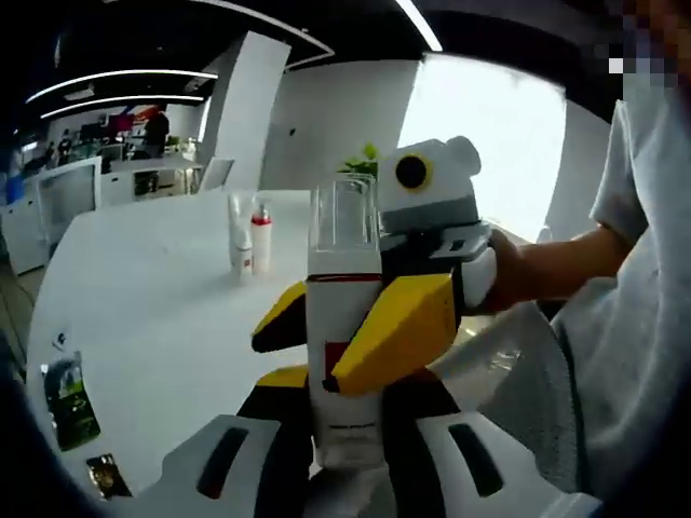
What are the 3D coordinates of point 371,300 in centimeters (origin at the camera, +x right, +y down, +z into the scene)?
(0.7, 1.4, 7.5)

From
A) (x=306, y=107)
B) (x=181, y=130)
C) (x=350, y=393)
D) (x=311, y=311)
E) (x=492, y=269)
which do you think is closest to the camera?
(x=350, y=393)

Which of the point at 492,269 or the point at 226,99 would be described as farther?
the point at 226,99

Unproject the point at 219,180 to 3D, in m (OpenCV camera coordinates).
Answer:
(-1.103, -0.662, 1.642)

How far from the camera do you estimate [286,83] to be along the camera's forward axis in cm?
298.5

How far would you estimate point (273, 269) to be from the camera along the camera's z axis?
0.52 m

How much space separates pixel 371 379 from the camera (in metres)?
0.06

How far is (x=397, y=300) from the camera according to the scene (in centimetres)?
6.9

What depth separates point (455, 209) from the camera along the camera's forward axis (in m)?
0.14

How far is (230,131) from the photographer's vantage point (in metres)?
2.20

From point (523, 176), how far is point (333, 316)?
8.324 feet

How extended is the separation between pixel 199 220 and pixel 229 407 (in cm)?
65.7

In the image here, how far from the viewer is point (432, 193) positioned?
138 millimetres

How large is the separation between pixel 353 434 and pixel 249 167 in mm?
3213

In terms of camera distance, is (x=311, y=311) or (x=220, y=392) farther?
(x=220, y=392)

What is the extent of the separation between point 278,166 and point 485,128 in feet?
9.96

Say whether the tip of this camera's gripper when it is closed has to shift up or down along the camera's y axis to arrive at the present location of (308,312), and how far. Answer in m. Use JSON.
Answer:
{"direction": "up", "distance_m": 0.032}

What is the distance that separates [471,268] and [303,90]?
391.6cm

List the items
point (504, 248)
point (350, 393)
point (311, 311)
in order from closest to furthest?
1. point (350, 393)
2. point (311, 311)
3. point (504, 248)

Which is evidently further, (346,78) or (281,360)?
(346,78)

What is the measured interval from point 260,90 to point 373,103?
1459 mm

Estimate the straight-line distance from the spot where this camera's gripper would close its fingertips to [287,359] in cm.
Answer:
22.2

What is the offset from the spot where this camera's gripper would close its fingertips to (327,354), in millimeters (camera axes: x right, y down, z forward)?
(-5, -17, -49)

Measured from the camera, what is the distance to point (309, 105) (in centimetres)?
285.6

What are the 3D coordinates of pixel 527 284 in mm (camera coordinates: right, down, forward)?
(162, 23, 162)

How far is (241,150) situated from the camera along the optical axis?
246.0cm

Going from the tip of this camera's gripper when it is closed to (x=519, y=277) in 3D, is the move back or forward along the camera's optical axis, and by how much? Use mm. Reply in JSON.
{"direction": "forward", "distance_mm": 37}
